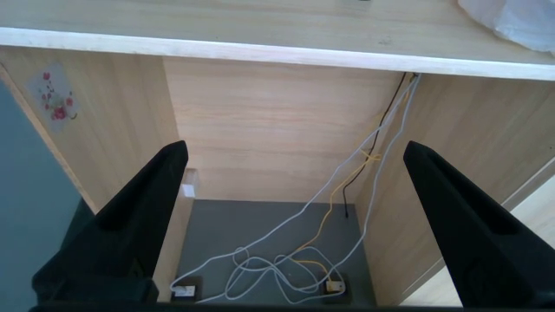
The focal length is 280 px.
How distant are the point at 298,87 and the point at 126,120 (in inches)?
19.20

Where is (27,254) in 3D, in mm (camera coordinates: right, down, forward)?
(-841, 297, 972)

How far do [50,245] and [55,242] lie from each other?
2.1 cm

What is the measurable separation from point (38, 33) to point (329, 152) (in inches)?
36.17

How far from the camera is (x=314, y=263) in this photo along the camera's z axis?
113.5 centimetres

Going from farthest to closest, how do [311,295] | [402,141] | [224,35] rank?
[311,295]
[402,141]
[224,35]

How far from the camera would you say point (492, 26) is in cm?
36.7

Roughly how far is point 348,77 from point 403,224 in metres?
0.477

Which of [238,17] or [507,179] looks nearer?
[238,17]

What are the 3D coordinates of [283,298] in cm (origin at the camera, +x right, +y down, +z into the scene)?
(1.5, 48.4, 105.8)

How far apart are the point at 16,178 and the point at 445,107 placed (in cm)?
128.8

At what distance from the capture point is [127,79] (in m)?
0.601

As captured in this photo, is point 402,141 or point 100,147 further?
point 402,141

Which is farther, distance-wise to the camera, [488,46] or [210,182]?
[210,182]

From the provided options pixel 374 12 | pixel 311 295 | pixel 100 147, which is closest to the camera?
pixel 374 12

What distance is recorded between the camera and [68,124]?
0.403m

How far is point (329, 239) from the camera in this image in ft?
3.936

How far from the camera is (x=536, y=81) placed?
504mm

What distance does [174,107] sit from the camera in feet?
2.966

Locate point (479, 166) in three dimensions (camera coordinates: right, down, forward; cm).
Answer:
(42.5, 0.4, 62.0)

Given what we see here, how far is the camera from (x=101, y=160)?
500 mm

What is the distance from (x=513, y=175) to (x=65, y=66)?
2.476 ft

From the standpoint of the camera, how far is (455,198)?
94mm
